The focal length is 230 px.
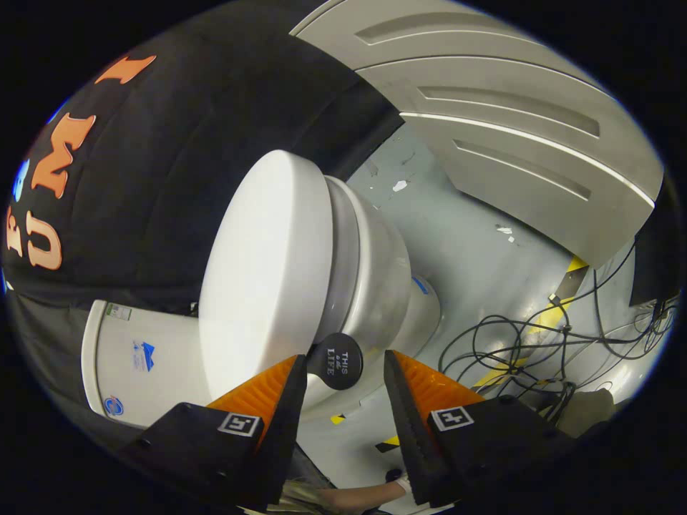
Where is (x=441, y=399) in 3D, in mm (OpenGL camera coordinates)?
(42, -69, -76)

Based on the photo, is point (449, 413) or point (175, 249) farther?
point (175, 249)

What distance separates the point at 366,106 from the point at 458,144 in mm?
779

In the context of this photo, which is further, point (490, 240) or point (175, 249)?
point (175, 249)

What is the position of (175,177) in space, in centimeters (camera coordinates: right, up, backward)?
(-62.4, 35.4, -66.2)

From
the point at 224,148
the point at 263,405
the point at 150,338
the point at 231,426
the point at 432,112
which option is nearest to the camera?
the point at 231,426

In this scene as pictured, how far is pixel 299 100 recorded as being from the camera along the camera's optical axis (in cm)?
67.7

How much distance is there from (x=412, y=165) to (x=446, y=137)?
34.3cm

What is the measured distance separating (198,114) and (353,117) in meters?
0.62

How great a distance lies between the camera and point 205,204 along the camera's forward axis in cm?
82.0

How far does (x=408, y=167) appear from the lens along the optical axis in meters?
0.61

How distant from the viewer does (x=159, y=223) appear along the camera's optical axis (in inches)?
29.46

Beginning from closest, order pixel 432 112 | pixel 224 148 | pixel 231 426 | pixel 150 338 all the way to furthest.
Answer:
pixel 231 426 → pixel 432 112 → pixel 150 338 → pixel 224 148

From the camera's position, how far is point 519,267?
34.9 cm

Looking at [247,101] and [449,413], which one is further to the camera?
[247,101]

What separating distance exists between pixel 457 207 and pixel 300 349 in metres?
0.48

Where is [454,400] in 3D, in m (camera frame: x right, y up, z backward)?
(0.048, -0.069, -0.074)

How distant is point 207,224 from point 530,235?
3.607 ft

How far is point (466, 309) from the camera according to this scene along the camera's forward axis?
1.301 feet

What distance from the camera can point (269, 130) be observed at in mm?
728

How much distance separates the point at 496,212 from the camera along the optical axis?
0.41m

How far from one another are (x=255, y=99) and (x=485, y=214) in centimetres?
83.1

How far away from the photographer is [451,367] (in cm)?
36.0
